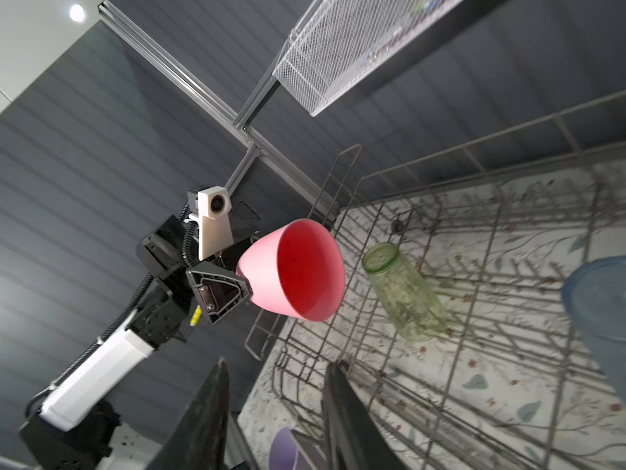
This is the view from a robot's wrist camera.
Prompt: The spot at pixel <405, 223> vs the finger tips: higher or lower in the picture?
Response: Higher

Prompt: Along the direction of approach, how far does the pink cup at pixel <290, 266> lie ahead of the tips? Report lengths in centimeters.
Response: 17.6 centimeters

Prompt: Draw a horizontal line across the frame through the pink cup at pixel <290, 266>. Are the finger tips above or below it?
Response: Below

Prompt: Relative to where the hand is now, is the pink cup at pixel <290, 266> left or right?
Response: Right

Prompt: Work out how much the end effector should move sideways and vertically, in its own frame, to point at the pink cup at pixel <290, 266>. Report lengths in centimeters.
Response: Right: 1.9 centimeters; down: 8.1 centimeters

